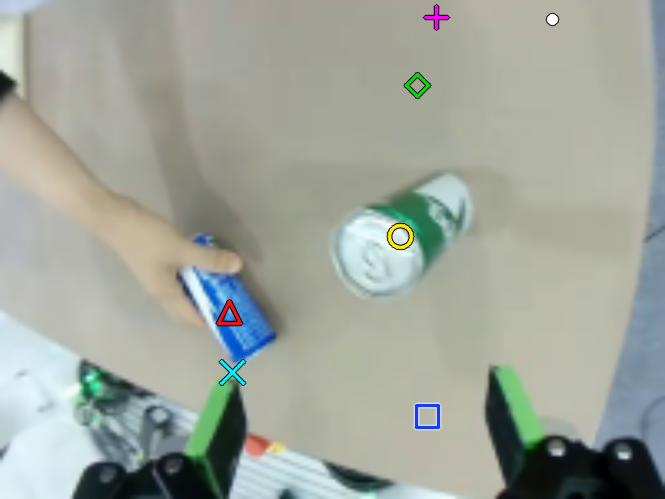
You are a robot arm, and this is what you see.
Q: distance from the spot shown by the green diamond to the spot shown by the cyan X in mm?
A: About 390 mm.
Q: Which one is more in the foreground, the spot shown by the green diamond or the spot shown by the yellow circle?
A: The spot shown by the yellow circle.
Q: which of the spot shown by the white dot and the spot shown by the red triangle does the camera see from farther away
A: The spot shown by the red triangle.
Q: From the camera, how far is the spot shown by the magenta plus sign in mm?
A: About 305 mm.
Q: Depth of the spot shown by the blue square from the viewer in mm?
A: About 415 mm.
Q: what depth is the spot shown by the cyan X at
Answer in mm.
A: About 537 mm.
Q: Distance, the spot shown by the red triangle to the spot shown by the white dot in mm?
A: About 381 mm.
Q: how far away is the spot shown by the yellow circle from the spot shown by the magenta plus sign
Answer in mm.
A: About 184 mm.
